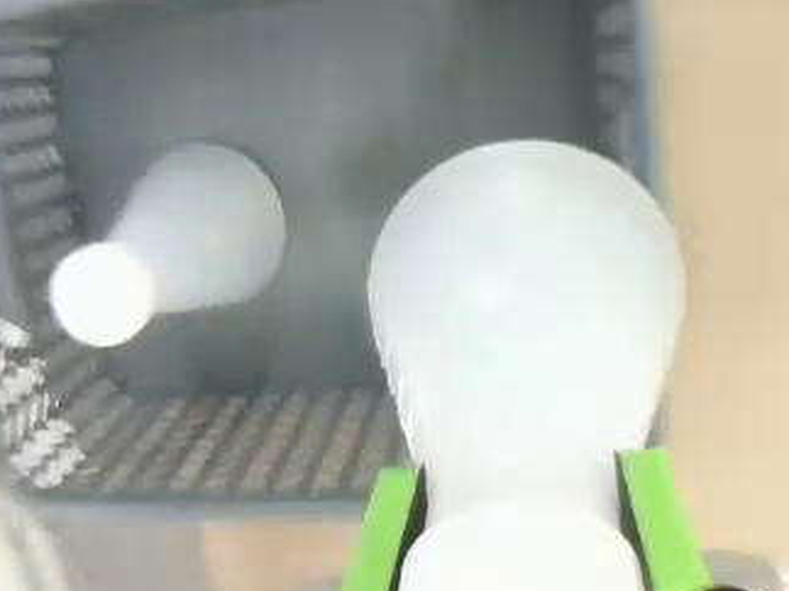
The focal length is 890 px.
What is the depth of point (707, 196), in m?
0.43
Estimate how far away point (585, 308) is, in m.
0.17
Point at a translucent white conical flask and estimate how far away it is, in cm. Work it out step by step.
Pixel: (528, 267)
Endpoints: (375, 326), (676, 334)
Size in pixels = √((676 - 375)² + (334 - 326)²) = 301 px
True size ≈ 6.5 cm
Distance = focal length × true size / size in pixels = 890 × 6.5 / 301 = 19.2 cm
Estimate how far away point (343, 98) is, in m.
0.43
